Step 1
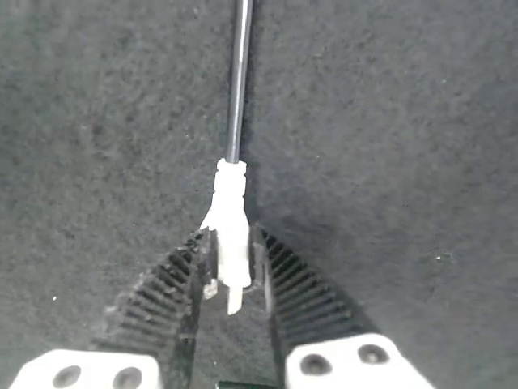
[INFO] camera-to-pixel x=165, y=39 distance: 103 millimetres
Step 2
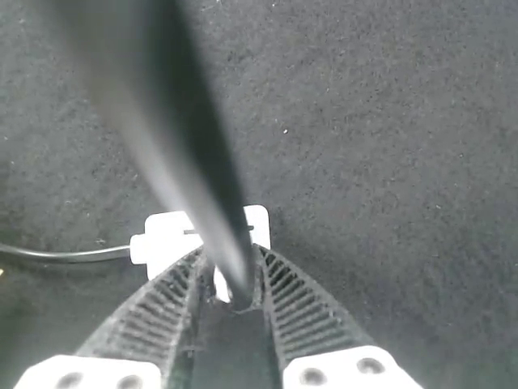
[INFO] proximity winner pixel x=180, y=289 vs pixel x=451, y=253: Pixel x=180, y=289
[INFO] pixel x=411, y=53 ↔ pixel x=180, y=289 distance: 146 millimetres
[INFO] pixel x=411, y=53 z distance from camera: 168 millimetres
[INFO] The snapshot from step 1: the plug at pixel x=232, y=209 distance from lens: 116 millimetres
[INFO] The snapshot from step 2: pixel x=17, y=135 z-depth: 161 millimetres
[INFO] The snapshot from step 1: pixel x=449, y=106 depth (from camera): 111 millimetres
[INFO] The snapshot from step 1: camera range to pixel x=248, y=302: 144 millimetres
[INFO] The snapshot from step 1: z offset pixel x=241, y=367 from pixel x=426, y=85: 52 millimetres
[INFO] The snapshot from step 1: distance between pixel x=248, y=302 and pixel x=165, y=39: 98 millimetres
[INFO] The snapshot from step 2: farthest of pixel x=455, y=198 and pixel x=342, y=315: Pixel x=455, y=198
